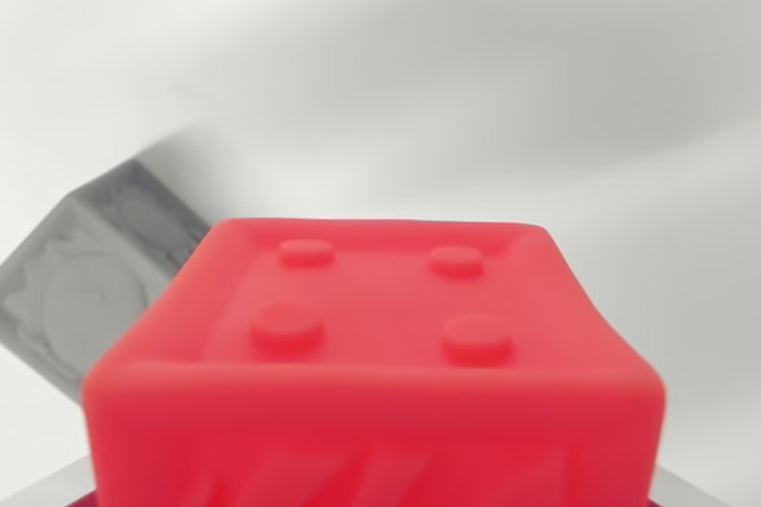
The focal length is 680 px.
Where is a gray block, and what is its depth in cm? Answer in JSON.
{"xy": [104, 253], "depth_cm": 20.9}
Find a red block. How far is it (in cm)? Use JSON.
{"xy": [335, 384], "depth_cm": 6.6}
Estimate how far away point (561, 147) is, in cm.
25.0
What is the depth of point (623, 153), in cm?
25.1
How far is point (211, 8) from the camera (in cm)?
23.6
